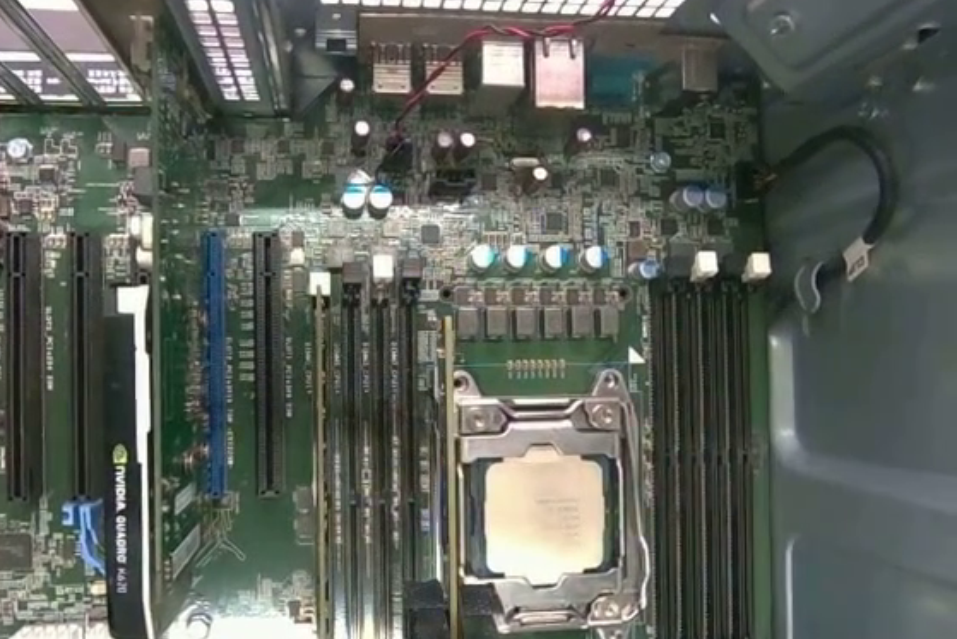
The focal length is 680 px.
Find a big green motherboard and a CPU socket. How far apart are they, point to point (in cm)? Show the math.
Big green motherboard: at (247, 382), depth ≈ 23.6 cm
CPU socket: at (548, 465), depth ≈ 24.0 cm
Offset across the image ≈ 11.0 cm
Depth offset = 24.0 - 23.6 = 0.4 cm
Straight-line distance = √(offset across the image² + depth offset²) = √(11.0² + 0.4²) = 11.0 cm
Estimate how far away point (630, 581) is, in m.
0.246
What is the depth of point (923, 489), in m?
0.192
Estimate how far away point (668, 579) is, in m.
0.248
